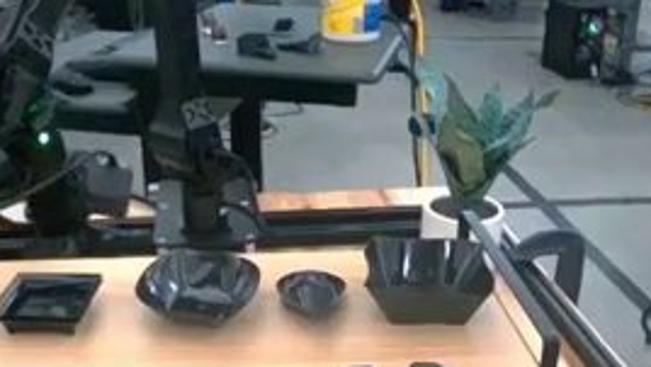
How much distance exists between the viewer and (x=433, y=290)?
52.1cm

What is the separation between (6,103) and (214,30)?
0.757m

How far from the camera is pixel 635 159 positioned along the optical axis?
12.749ft

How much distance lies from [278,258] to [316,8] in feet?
3.597

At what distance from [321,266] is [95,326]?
18.0cm

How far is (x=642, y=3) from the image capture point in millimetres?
5279

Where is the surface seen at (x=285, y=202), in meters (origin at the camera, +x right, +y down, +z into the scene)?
(-0.055, 0.029, 1.082)

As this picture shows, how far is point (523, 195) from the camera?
3430mm

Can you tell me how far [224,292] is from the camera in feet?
1.739

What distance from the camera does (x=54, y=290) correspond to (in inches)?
21.49

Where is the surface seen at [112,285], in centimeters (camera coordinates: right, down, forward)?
(-16.0, 7.8, 58.6)

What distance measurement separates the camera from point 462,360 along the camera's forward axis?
1.641 ft

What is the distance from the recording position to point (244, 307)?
0.542 metres

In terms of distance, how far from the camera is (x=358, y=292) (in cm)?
57.6

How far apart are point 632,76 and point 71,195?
4.749 metres

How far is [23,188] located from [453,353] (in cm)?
47.2

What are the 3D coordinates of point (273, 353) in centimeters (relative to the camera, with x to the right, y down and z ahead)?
(-3.4, 11.1, 50.2)

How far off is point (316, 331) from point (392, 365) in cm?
6.1
